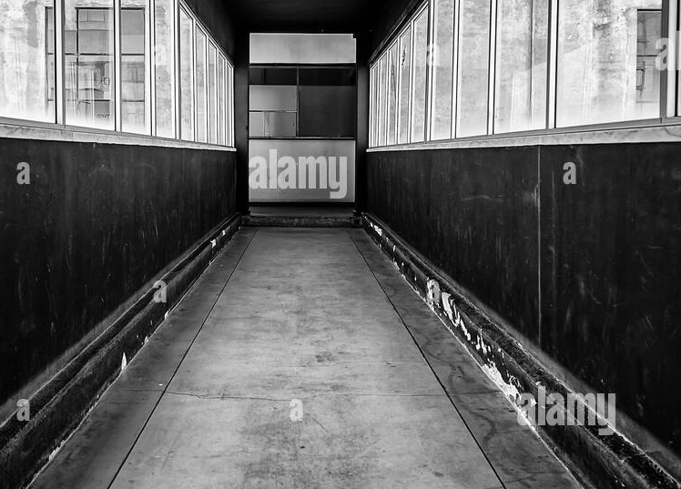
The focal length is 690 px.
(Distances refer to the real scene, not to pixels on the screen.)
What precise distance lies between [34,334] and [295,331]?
2175mm

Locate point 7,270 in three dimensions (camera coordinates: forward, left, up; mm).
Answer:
(2328, 1154, -92)

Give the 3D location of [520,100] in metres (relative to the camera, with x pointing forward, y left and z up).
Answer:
(3.83, -0.98, 0.79)

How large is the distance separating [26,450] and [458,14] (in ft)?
13.9

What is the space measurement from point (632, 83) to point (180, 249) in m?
4.42

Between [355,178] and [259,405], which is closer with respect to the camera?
[259,405]

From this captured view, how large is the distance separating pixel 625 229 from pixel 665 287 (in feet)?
1.02

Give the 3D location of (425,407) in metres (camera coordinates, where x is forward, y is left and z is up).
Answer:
(3.21, -0.38, -0.74)

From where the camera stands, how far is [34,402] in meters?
2.54

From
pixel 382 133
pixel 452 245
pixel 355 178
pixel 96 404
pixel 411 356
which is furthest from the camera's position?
pixel 355 178

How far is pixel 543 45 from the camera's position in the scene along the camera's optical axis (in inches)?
137

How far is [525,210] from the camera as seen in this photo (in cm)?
337

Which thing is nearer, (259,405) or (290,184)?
(259,405)

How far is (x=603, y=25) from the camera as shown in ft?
9.57

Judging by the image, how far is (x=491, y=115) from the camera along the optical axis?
14.2ft

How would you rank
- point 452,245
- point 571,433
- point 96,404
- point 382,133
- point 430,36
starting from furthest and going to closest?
1. point 382,133
2. point 430,36
3. point 452,245
4. point 96,404
5. point 571,433

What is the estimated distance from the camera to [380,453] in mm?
2690

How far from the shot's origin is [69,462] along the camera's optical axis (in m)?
2.56

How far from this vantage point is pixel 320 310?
17.2ft

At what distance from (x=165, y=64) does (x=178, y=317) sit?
2119mm

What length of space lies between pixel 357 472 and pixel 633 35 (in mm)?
1817

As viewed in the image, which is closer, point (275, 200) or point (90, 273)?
point (90, 273)

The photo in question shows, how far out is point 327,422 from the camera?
2.99 meters
